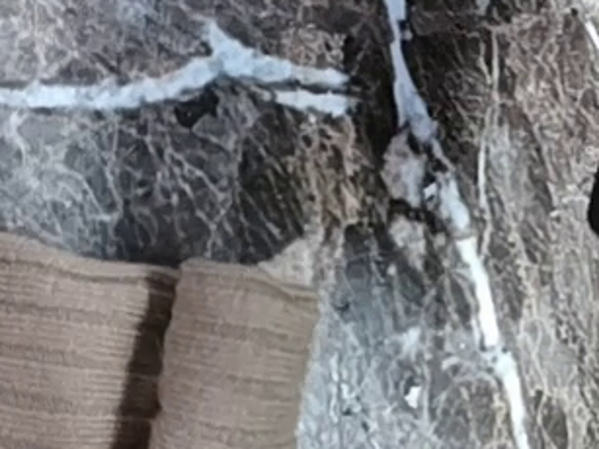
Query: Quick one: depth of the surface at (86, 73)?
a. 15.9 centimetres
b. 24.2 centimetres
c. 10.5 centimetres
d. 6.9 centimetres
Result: c
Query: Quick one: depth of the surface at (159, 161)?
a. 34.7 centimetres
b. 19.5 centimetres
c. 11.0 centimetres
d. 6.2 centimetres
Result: c
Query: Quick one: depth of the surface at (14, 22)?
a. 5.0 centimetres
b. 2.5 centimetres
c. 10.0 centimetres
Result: c
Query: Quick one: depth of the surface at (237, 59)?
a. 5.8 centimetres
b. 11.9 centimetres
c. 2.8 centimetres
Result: b
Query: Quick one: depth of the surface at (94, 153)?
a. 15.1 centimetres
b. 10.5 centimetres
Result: b
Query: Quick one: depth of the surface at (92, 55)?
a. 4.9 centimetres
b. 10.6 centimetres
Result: b
